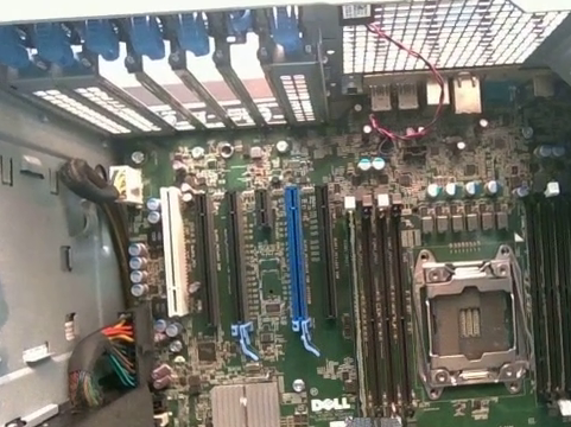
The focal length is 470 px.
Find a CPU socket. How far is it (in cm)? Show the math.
Position in the image: (470, 324)
Opposite edges: (467, 262), (476, 383)
Span in the image = sqrt((476 - 467)^2 + (383 - 262)^2) = 121 px
Physical span ≈ 8.4 cm
Depth = focal length * physical span / span in the image = 470 * 8.4 / 121 = 32.6 cm
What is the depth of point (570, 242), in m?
0.325
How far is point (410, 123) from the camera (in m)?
0.324
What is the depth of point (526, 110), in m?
0.327
